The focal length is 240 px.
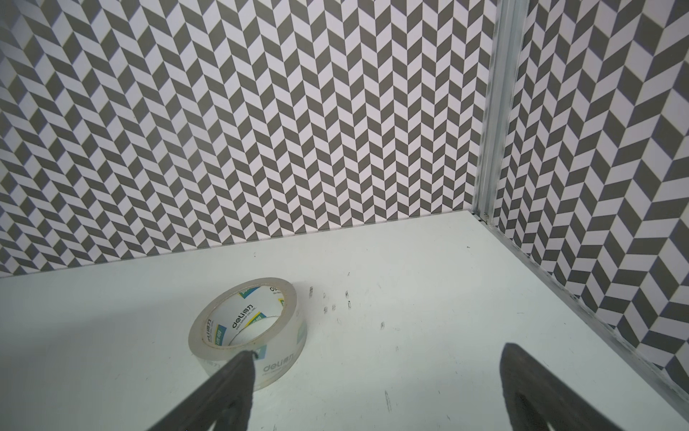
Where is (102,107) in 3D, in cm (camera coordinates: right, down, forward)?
(-39.8, -16.0, 38.1)

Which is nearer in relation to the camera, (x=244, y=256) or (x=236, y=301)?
(x=236, y=301)

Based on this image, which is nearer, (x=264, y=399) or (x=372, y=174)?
(x=264, y=399)

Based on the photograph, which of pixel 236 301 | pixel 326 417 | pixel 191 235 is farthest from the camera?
pixel 191 235

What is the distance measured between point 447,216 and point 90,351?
54.7cm

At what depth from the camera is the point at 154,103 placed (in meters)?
0.388

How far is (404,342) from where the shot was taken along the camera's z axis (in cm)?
26.0

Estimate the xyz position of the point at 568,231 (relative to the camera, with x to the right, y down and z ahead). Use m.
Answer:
(0.304, 0.020, 0.343)

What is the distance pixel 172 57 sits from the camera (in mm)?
365

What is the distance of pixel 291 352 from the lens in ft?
0.788

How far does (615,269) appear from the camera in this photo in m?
0.290

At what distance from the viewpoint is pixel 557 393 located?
0.218 ft

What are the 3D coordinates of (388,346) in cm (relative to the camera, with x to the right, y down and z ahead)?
(3.7, 13.1, 25.9)

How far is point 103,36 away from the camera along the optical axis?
1.133ft

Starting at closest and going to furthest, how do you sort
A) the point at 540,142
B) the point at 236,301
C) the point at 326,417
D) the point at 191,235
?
the point at 326,417 < the point at 236,301 < the point at 540,142 < the point at 191,235

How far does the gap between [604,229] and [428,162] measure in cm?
28.0

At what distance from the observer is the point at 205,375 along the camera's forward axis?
0.819 ft

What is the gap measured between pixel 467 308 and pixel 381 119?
0.325 metres

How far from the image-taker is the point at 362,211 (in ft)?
1.688

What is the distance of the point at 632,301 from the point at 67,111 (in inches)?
31.97

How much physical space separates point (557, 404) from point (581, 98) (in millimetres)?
371

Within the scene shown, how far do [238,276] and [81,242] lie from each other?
1.154 feet
